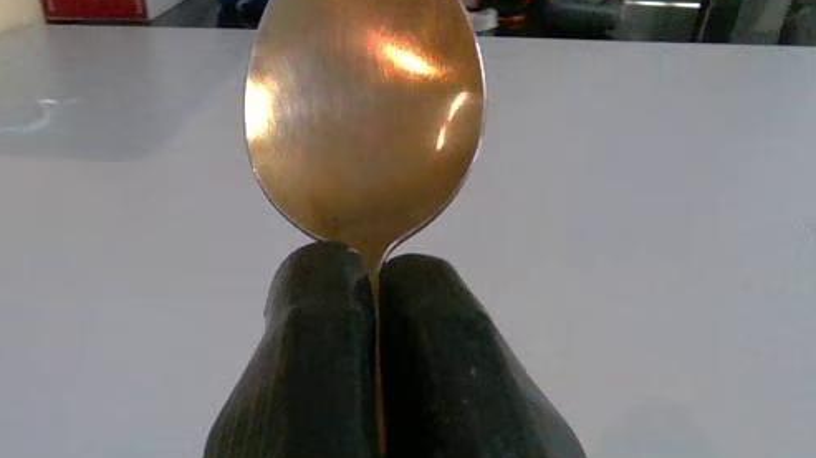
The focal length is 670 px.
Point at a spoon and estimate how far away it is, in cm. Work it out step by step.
Location: (364, 91)
Endpoints: (266, 7), (466, 173)
Size in the image = sqrt((466 - 266)^2 + (173 - 7)^2) = 260 px
Real size: about 4.7 cm
Depth = focal length * real size / size in the image = 670 * 4.7 / 260 = 12.1 cm
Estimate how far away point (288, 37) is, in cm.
12.0
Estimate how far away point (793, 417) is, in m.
0.246
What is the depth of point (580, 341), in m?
0.287
